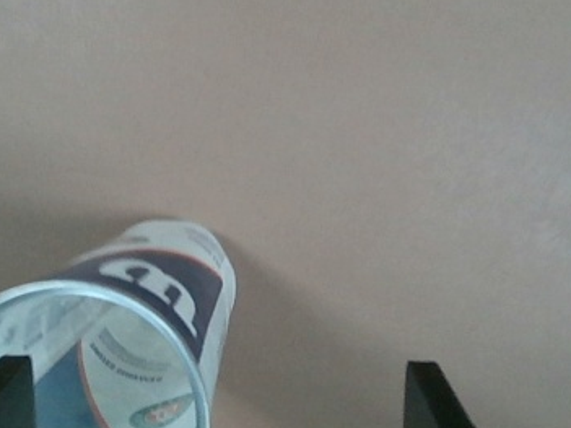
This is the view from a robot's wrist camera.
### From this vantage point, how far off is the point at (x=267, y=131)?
It's 0.374 meters away.

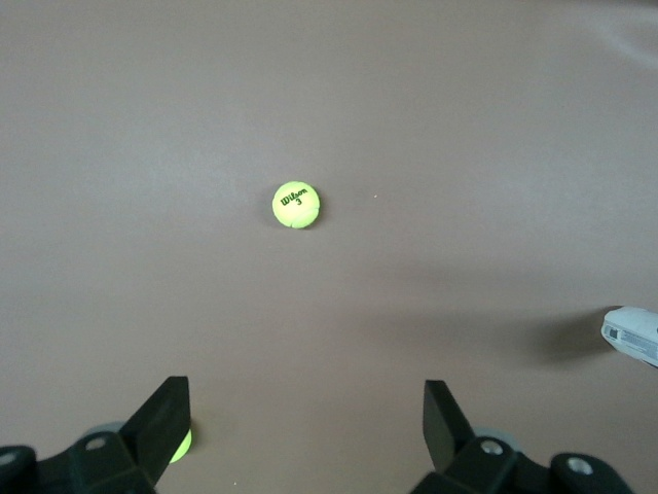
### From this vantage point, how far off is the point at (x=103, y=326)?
It's 0.646 meters away.

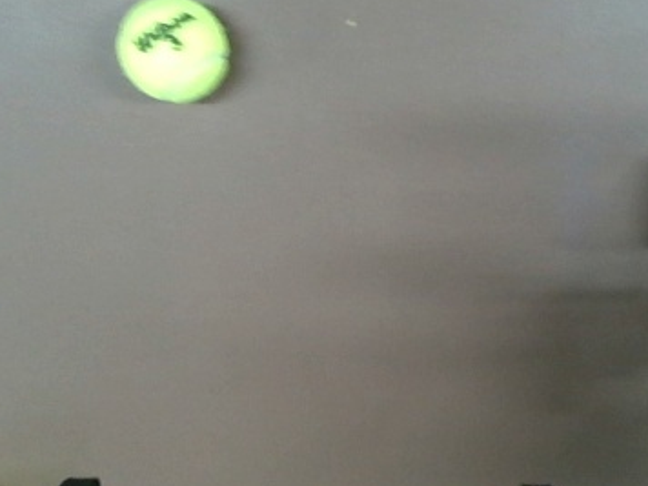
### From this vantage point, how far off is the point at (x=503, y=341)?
It's 0.576 meters away.

